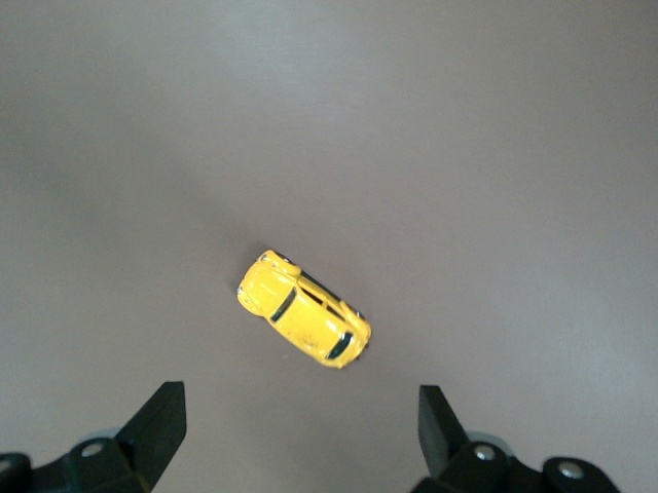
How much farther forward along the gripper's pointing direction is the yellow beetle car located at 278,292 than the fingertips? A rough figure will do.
Approx. 12 cm.
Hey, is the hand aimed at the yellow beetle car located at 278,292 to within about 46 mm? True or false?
True
